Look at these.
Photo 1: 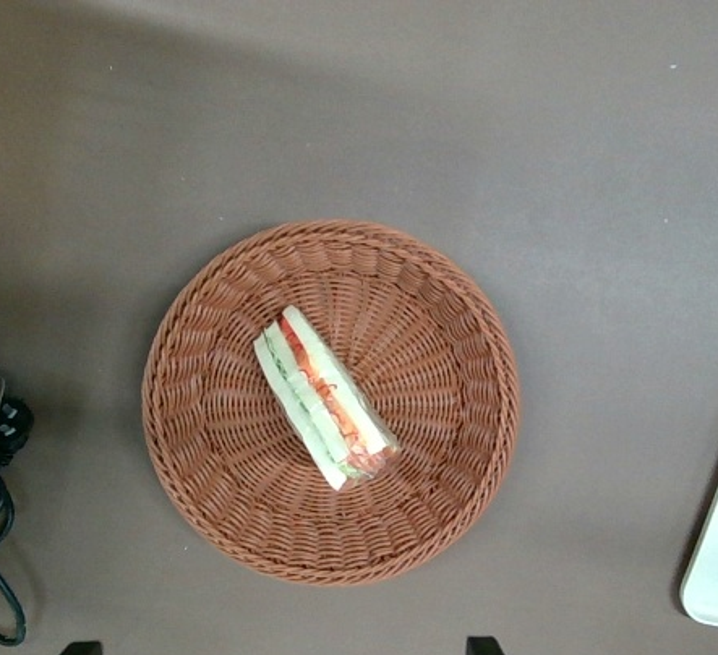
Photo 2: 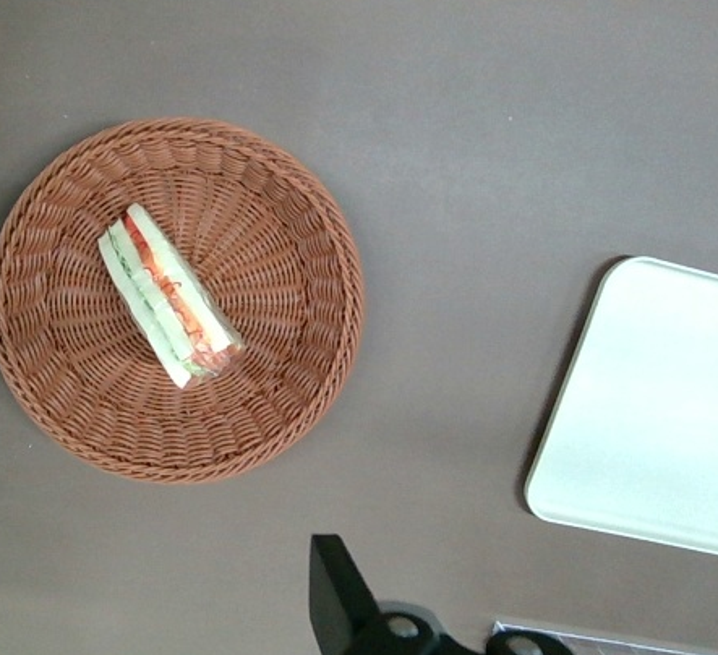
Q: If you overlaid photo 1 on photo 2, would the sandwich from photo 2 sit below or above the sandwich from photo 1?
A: above
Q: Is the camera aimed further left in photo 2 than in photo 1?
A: no
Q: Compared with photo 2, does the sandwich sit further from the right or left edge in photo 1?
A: left
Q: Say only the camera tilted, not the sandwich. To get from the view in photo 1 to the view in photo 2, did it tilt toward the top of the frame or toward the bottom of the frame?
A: toward the bottom of the frame
